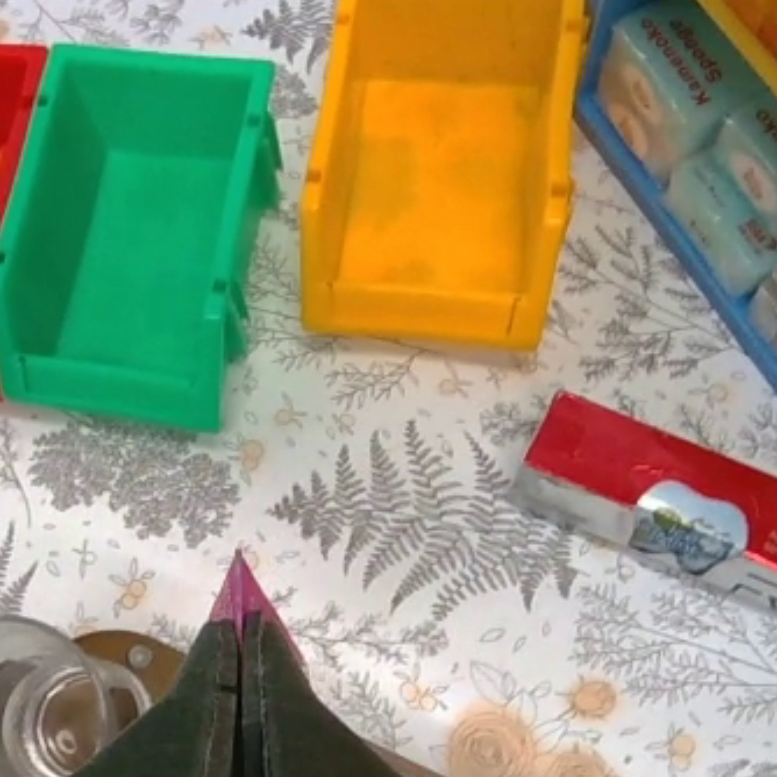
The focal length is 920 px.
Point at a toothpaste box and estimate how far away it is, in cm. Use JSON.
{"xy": [694, 512], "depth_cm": 40.5}
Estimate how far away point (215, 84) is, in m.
0.46
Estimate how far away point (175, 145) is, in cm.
52.2
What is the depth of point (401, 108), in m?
0.52
